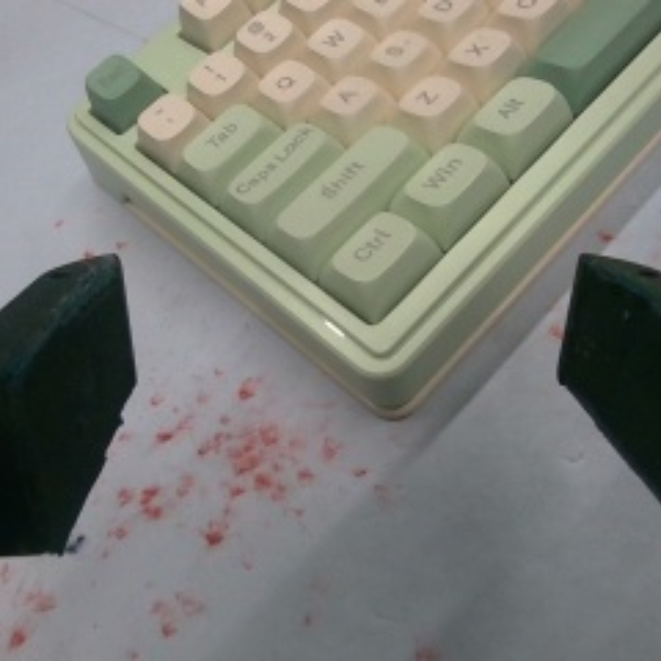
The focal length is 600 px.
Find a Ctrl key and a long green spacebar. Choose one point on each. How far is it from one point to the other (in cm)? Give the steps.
Ctrl key: at (386, 254), depth ≈ 12.6 cm
Long green spacebar: at (607, 34), depth ≈ 13.8 cm
Difference in the image plane ≈ 7.6 cm
Depth difference = 13.8 − 12.6 = 1.2 cm
Distance = √(difference in the image plane² + depth difference²) = √(7.6² + 1.2²) = 7.7 cm
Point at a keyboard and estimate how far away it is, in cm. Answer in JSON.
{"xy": [370, 150], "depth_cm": 14.0}
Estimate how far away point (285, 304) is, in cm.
13.7
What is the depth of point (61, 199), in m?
0.215
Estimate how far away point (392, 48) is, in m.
0.155
